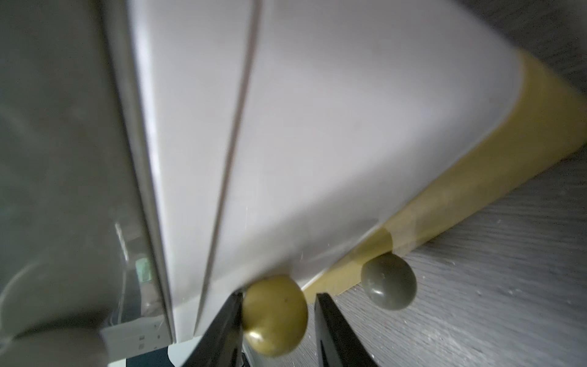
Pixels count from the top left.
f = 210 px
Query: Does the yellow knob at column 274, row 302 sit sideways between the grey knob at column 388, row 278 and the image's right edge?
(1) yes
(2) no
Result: (2)
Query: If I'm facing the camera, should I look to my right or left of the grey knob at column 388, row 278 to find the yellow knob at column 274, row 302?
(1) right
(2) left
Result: (1)
